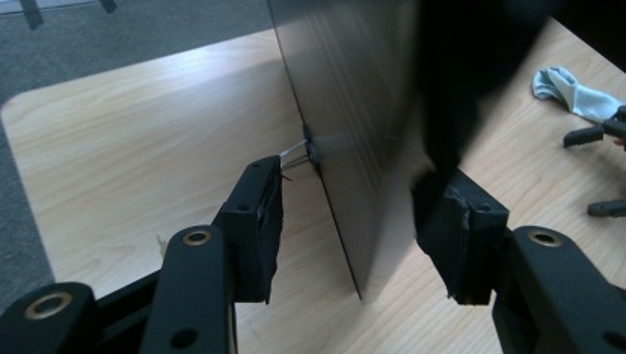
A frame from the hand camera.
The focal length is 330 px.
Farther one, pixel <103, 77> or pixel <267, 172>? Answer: pixel <103, 77>
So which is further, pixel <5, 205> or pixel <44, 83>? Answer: pixel <44, 83>
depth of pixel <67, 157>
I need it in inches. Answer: 11.4 inches
